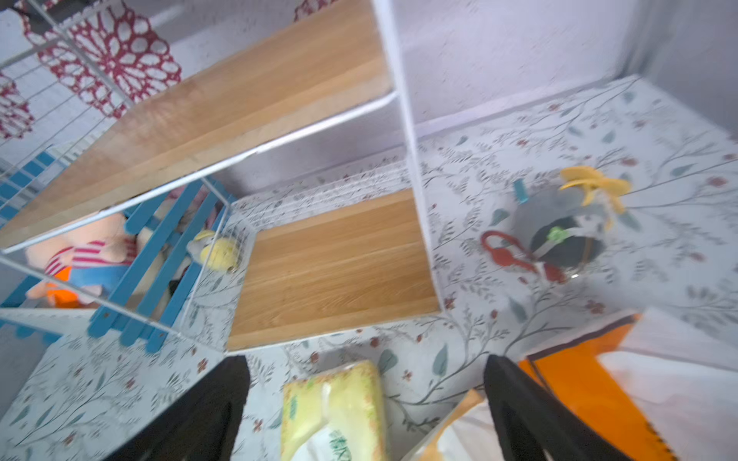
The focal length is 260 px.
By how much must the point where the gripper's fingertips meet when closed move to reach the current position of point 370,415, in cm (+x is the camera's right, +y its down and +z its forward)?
(0.4, 10.3, 12.9)

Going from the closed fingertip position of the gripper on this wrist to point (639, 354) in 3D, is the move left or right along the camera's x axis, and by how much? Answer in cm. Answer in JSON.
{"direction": "right", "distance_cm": 17.4}

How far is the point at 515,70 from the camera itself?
1.501ft

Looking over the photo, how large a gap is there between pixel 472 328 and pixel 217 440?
266 millimetres

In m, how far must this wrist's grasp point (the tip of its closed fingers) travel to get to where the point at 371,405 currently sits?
0.165

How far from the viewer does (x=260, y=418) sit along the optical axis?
301 millimetres

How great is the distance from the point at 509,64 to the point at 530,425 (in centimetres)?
53.1

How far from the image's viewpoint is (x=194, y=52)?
16.65 inches

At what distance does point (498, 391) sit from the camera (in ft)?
0.302

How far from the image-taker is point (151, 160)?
18.0cm

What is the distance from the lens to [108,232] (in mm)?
402

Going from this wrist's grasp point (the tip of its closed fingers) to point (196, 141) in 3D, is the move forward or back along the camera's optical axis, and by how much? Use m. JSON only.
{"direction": "forward", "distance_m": 0.073}

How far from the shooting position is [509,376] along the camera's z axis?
0.084 metres

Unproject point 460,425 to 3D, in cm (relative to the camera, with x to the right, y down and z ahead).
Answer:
(7.3, 14.3, 19.7)

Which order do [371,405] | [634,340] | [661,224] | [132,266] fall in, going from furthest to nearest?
[132,266] > [661,224] > [371,405] > [634,340]

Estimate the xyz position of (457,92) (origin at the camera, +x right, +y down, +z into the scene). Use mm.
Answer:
(171, -234, 482)

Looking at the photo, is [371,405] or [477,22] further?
[477,22]

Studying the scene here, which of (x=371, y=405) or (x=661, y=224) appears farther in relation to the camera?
(x=661, y=224)

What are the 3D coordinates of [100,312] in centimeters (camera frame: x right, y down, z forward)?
(-35.3, 10.8, 34.3)

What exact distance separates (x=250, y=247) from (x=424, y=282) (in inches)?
12.95

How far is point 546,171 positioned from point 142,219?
2.024ft

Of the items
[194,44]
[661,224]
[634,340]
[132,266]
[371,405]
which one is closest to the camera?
[634,340]

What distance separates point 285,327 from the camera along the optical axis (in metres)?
0.344

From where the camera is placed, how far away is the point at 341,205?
0.464 m

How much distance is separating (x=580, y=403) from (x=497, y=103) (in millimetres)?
475

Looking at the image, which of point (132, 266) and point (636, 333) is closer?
point (636, 333)

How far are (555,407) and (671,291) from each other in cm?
29.6
